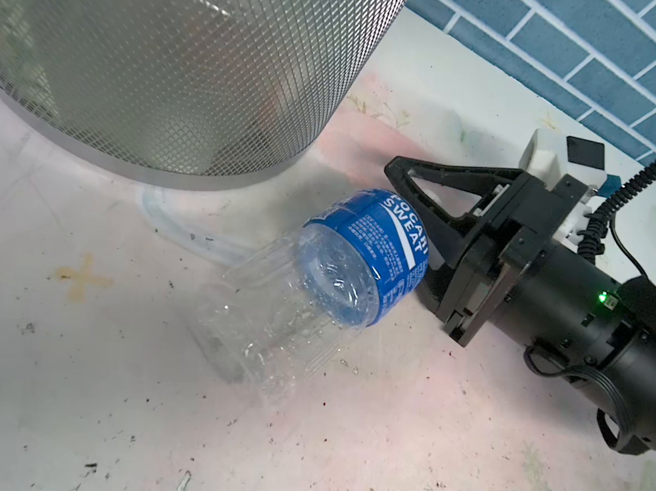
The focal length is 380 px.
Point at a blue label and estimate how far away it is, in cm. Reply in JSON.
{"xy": [374, 219], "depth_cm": 20.0}
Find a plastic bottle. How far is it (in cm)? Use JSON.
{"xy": [366, 275], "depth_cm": 19.8}
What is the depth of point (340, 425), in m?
0.22
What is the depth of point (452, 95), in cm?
36.5
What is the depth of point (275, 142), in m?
0.22
